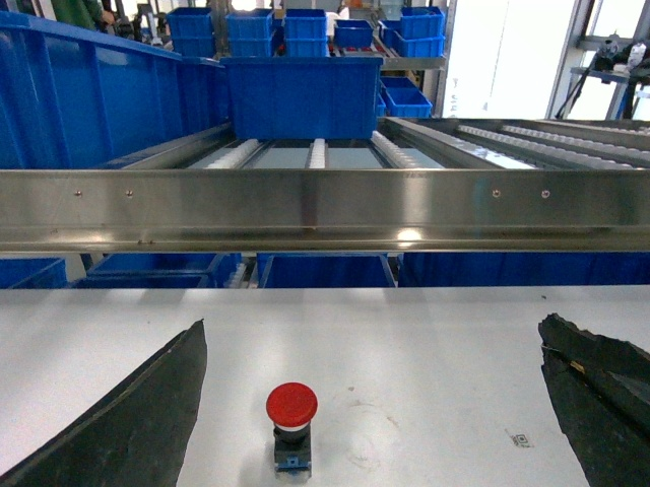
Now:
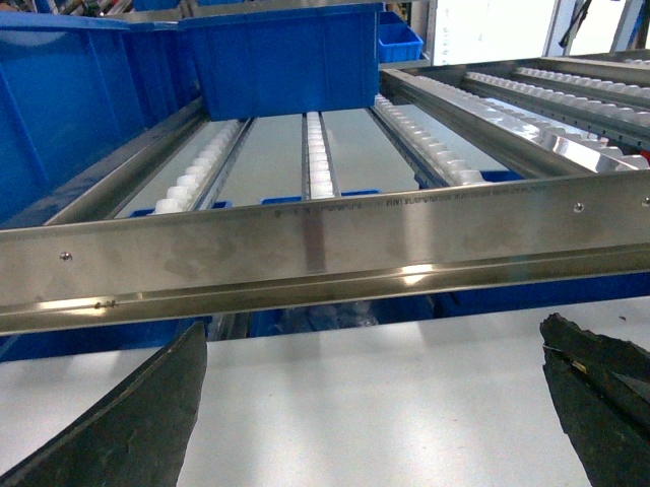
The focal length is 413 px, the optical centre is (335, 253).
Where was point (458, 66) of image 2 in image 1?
[452, 120]
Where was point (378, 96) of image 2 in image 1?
[376, 132]
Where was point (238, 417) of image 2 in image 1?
[235, 334]
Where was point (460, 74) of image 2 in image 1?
[453, 126]
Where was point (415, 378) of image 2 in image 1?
[374, 321]
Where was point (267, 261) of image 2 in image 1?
[271, 211]
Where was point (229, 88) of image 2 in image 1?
[253, 114]
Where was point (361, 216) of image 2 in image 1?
[339, 183]
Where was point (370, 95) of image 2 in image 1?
[368, 129]
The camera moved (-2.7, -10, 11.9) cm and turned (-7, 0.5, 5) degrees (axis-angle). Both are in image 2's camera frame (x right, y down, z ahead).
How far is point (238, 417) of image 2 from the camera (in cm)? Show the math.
In image 1: (235, 334)
Lens distortion: small
With the camera's turn undone = (235, 334) rotated by (7, -0.5, -5) degrees = (238, 291)
Shift in y = 291 - 417 = -126 px
Pixels from centre = 291 - 253 = 38 px
Depth = (focal length * move down - pixels from centre * move ahead) / shift = (413 * (-10) - 38 * 11.9) / (-126) = (-4130 - 452.2) / (-126) = -4582.2 / (-126) = 36.4 cm
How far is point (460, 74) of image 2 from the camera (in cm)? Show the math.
In image 1: (453, 126)
Lens distortion: small
With the camera's turn undone = (453, 126) rotated by (7, -0.5, -5) degrees = (440, 58)
Shift in x = 440 - 460 = -20 px
Pixels from centre = 440 - 335 = 105 px
Depth = (focal length * move right - pixels from centre * move ahead) / shift = (413 * (-2.7) - 105 * 11.9) / (-20) = (-1115.1 - 1249.5) / (-20) = -2364.6 / (-20) = 118.2 cm
